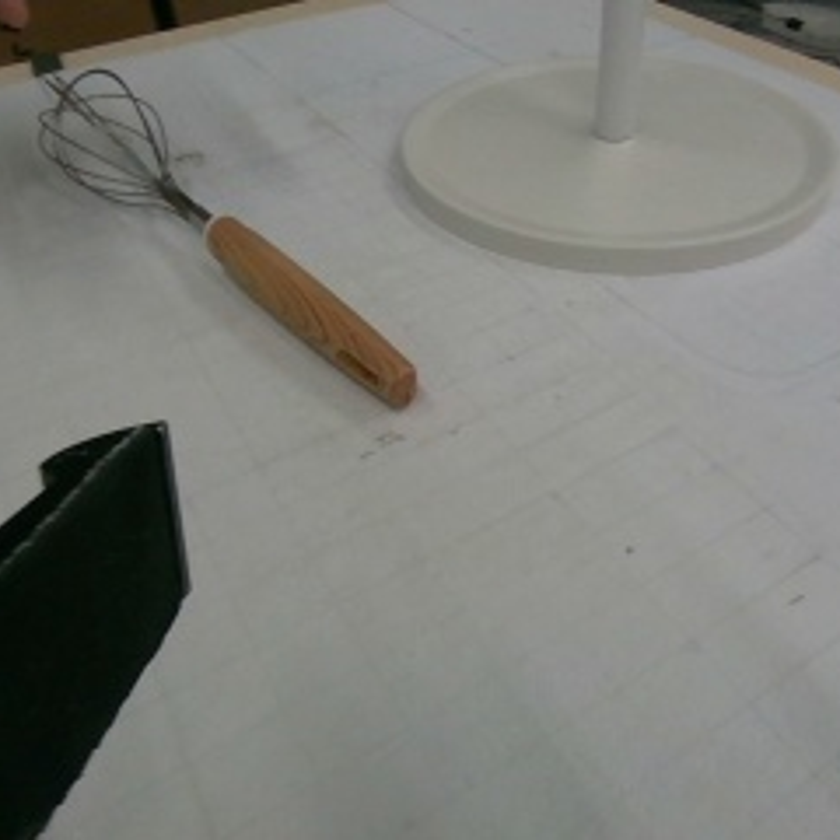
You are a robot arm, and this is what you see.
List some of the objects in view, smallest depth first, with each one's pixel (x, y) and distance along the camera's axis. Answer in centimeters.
- white round stand: [635, 162], 35.3 cm
- whisk with wooden handle: [96, 131], 42.5 cm

